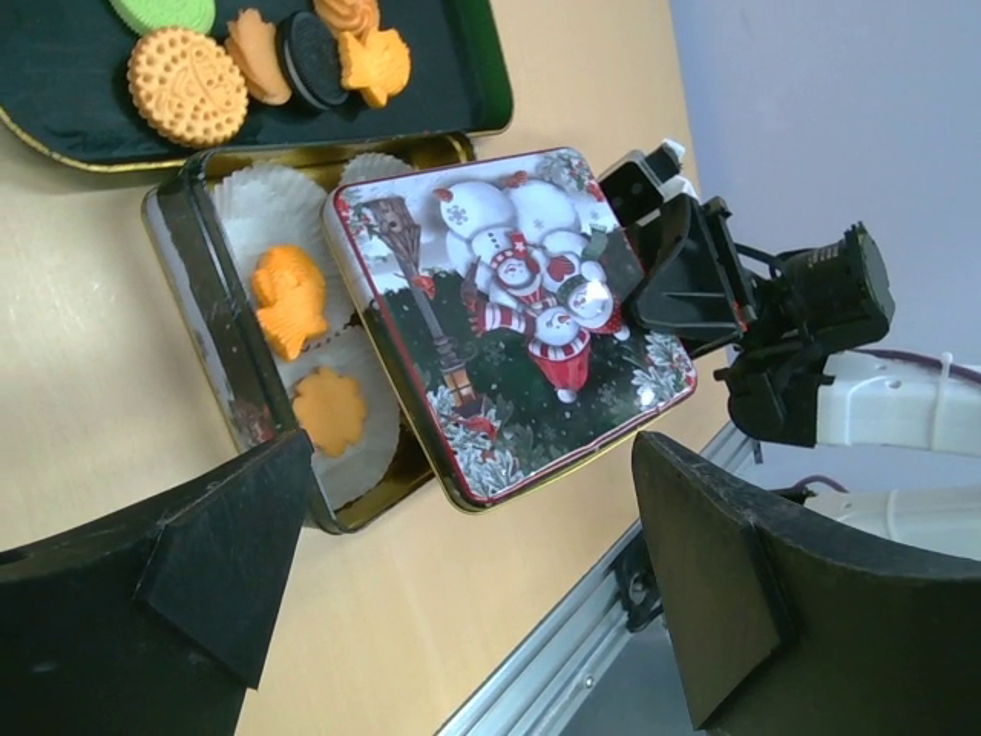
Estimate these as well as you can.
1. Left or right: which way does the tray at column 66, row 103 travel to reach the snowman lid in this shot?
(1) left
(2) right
2
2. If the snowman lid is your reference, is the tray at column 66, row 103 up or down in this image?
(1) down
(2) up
2
